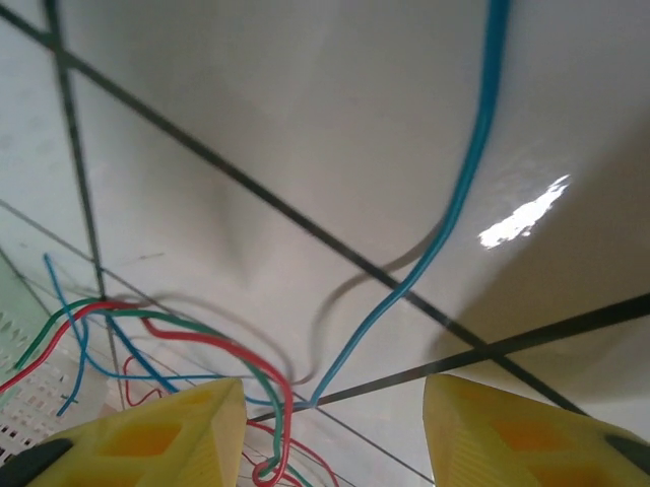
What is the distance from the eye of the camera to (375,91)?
0.051 metres

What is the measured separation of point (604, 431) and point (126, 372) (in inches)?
13.32

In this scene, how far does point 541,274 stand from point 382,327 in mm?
40

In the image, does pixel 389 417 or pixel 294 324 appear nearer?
pixel 294 324

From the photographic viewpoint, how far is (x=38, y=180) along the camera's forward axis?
4.68 inches

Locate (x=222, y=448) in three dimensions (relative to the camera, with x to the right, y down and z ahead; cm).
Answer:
(-2.0, 3.9, 7.7)

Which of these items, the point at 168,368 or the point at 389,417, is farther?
the point at 168,368

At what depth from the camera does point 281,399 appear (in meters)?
0.168

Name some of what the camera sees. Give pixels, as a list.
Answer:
- blue cable (461, 184)

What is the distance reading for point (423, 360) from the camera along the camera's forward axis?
0.096m

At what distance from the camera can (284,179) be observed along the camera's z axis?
2.79 inches

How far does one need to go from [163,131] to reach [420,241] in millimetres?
52

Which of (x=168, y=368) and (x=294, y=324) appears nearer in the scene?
(x=294, y=324)

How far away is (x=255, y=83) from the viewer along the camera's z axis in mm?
59

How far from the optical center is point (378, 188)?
0.207 feet

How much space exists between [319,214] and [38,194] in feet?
0.347

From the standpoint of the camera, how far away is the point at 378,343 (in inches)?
3.94

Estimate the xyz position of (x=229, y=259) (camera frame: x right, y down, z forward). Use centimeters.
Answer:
(-2.4, 0.3, 10.2)
